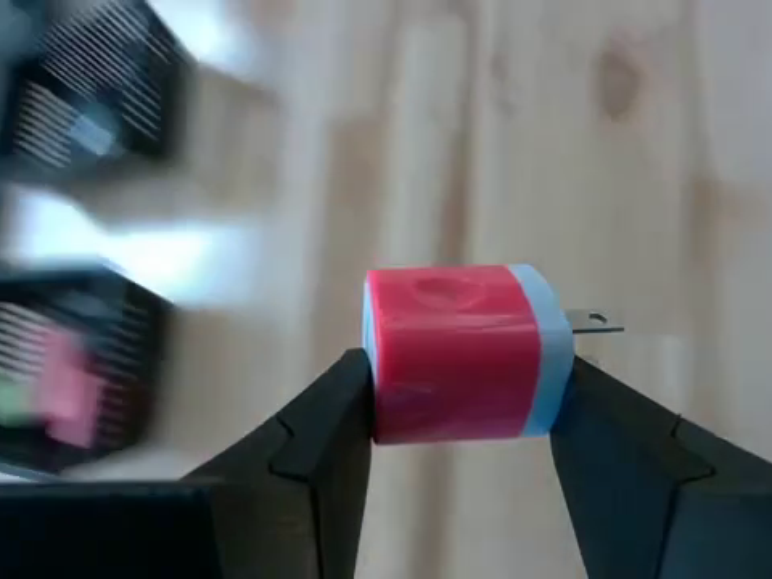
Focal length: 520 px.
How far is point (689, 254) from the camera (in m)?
0.200
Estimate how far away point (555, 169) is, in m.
0.231
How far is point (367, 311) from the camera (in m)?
0.097
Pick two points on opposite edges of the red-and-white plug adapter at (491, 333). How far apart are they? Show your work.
Real size ≈ 3.1 cm
Endpoints: (489, 266), (496, 437)
Apparent size = √((496 - 489)² + (437 - 266)²) = 171 px
